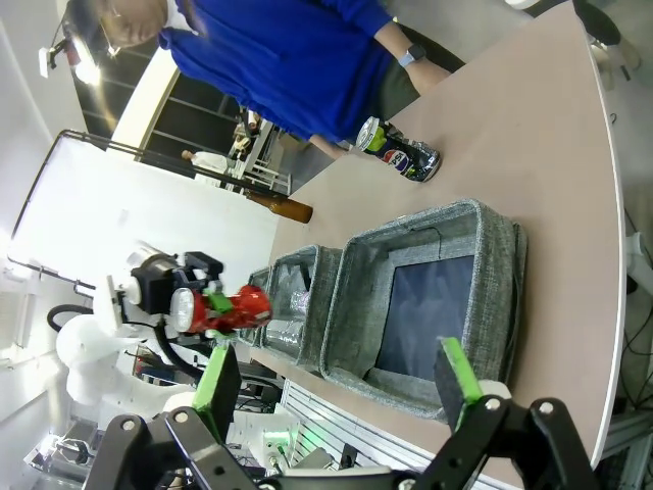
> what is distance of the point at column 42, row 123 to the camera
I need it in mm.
Approximately 2478 mm
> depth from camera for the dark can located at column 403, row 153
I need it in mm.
Approximately 541 mm
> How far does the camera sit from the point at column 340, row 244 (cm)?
Approximately 81.7 cm
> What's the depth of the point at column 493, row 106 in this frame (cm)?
Approximately 46.5 cm
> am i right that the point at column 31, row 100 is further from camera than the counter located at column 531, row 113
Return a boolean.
True
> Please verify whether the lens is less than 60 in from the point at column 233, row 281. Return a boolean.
False
